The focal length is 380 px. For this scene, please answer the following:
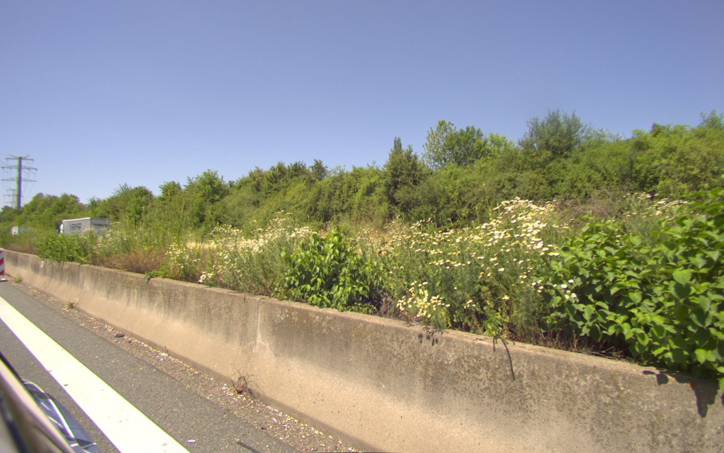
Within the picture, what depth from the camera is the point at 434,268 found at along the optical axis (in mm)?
3754

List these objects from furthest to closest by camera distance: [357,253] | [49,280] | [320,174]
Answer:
[320,174], [49,280], [357,253]

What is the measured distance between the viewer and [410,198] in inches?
1079

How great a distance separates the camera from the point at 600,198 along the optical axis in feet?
74.8

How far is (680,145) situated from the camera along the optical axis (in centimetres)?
2055

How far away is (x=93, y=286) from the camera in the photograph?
23.1ft

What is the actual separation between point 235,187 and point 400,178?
42115 mm

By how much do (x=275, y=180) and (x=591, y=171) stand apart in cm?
3395

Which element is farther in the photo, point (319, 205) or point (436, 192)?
point (319, 205)

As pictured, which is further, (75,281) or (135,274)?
(75,281)

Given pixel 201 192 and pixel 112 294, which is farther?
pixel 201 192

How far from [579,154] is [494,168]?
19.9 ft

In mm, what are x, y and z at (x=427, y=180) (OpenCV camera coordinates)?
(6203, -3854, 33102)

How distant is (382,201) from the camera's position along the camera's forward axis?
34825mm

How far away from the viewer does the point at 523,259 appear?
9.23ft

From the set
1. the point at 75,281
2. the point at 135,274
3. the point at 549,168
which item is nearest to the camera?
the point at 135,274

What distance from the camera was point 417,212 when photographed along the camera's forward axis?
27.4 m

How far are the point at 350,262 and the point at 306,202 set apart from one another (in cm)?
3562

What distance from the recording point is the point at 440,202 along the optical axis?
2710 centimetres

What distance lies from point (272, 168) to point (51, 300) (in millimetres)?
39932

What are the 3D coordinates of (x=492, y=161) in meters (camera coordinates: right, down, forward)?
(12.70, -5.76, 35.19)

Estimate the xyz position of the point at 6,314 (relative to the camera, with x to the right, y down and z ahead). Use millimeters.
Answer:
(-6460, 1602, 6957)

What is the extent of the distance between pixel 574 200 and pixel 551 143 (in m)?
4.87
